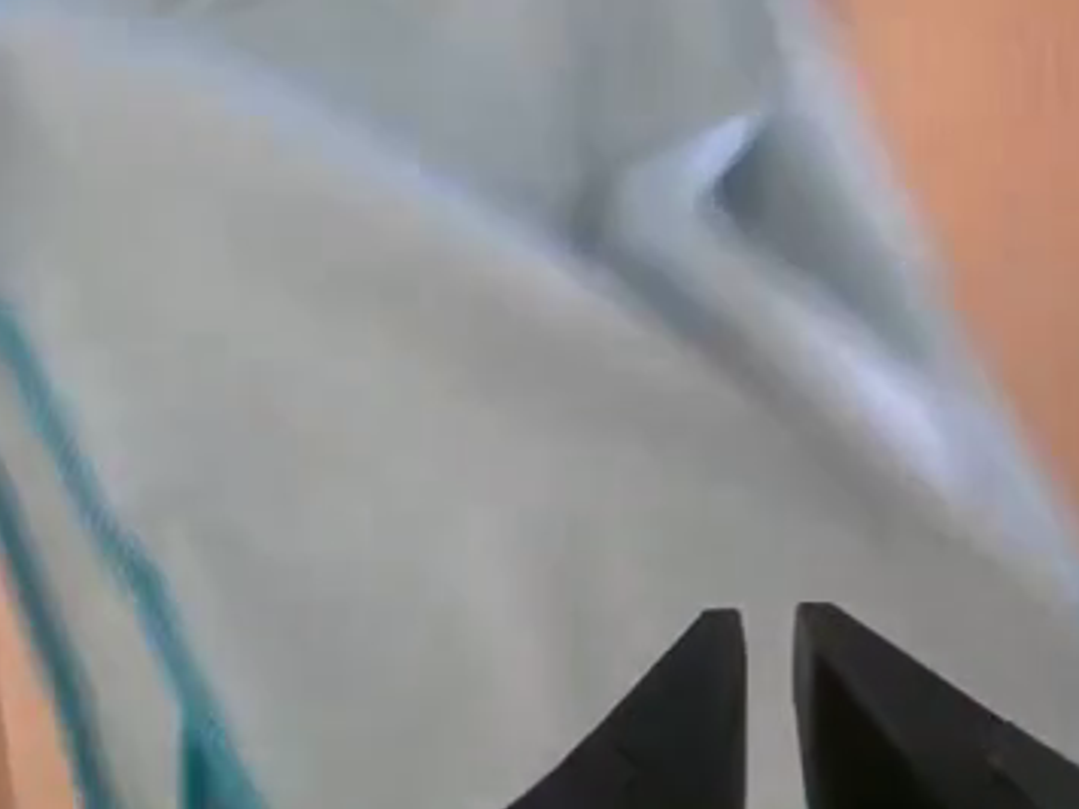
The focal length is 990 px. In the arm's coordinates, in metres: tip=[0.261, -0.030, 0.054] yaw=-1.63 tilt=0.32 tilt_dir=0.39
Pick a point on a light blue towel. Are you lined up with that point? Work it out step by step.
Light blue towel: at (375, 220)
Spot straight below the gripper: (783, 568)
Error right in the picture ≈ -0.071 m
Error up in the picture ≈ 0.061 m
Picture right, in the arm's axes = (cos(yaw), sin(yaw)) = (cos(-1.63), sin(-1.63)) = (-0.059, -0.998)
Picture up, in the arm's axes = (-sin(yaw), cos(yaw)) = (0.998, -0.059)
Move = error right * picture right + error up * picture up = -0.071 * (-0.059, -0.998) + 0.061 * (0.998, -0.059) = (0.065, 0.067) m
New position = tip + move = (0.261, -0.030) + (0.065, 0.067) = (0.326, 0.037) m
Distance to move = sqrt(0.065^2 + 0.067^2) = 0.093 m
Lined up (within 0.02 m)? 0.093 >= 0.02, so no
